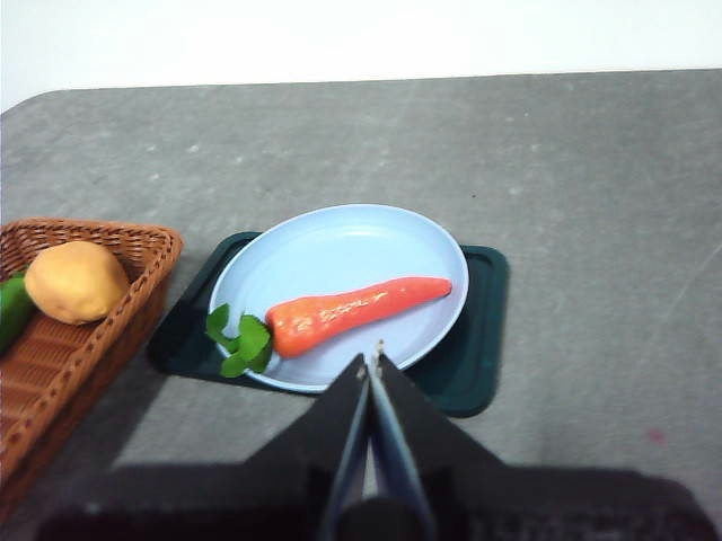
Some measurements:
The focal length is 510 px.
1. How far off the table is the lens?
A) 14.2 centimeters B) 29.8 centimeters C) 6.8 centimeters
B) 29.8 centimeters
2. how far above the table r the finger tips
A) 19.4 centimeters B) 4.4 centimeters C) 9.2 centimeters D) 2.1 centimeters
A) 19.4 centimeters
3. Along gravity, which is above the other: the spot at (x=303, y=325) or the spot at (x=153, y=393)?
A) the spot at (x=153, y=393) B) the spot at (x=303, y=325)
B) the spot at (x=303, y=325)
